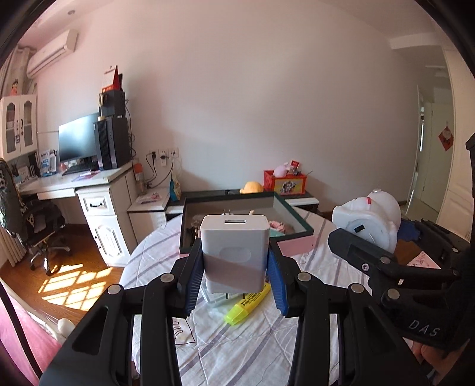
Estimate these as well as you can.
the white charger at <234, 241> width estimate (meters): 0.037
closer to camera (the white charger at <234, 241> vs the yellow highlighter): white charger
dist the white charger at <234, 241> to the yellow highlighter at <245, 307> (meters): 0.205
